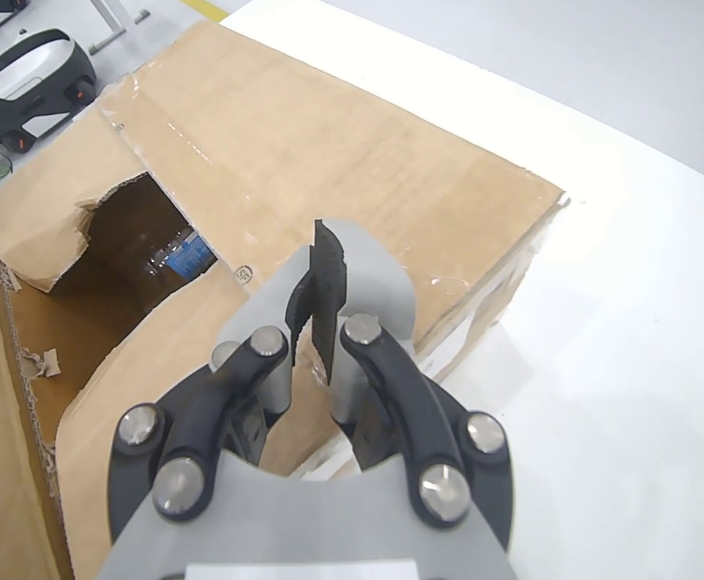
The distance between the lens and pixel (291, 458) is 13 cm.
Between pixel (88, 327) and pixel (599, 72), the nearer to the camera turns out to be pixel (88, 327).
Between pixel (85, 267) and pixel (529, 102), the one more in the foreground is pixel (85, 267).
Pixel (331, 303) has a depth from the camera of 11 cm.
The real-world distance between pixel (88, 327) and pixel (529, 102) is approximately 45 cm.
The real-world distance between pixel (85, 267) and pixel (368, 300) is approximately 32 cm.
